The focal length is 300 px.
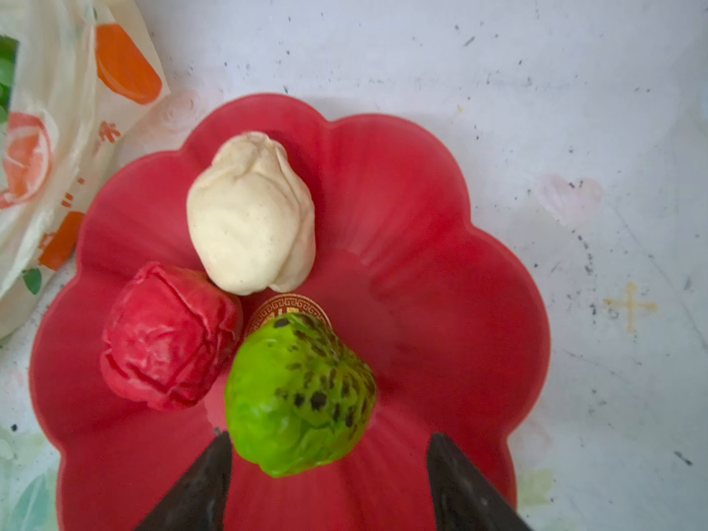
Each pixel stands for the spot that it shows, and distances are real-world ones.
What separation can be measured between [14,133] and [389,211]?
19.0cm

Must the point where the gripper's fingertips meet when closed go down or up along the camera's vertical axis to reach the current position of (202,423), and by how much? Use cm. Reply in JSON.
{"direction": "down", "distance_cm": 3.9}

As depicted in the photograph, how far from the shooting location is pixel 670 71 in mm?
210

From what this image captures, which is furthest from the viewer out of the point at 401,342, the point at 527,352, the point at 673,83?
the point at 673,83

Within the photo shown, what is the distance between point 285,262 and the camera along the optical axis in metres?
0.14

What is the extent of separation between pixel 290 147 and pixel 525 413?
6.85 inches

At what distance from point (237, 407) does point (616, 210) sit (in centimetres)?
23.3

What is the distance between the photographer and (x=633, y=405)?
170 millimetres

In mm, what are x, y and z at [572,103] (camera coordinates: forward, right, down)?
(210, 139, -97)

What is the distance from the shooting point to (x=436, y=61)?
8.86 inches

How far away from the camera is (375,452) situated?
0.17 meters

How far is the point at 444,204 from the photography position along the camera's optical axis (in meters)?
0.16

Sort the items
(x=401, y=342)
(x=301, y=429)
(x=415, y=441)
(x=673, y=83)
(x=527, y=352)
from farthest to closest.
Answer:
1. (x=673, y=83)
2. (x=401, y=342)
3. (x=415, y=441)
4. (x=527, y=352)
5. (x=301, y=429)

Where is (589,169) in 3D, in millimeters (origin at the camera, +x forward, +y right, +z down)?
(200, 144, -55)

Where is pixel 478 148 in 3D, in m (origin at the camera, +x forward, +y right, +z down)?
(0.208, 0.081, -0.071)

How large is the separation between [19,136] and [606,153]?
0.32m

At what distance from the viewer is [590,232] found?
0.19 metres

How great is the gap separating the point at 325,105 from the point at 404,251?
0.404 feet

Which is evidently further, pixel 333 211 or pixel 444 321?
pixel 333 211

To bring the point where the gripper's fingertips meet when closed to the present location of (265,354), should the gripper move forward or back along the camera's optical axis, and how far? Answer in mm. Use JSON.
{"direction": "forward", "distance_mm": 30}

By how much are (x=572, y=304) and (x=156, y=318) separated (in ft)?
0.73

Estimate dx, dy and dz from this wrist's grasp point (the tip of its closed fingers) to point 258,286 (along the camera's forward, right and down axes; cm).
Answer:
(5.2, -3.9, -4.5)

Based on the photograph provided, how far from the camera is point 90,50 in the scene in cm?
15.2

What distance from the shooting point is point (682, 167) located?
197 mm

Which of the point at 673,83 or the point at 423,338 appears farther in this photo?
the point at 673,83

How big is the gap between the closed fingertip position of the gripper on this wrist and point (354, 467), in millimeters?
93
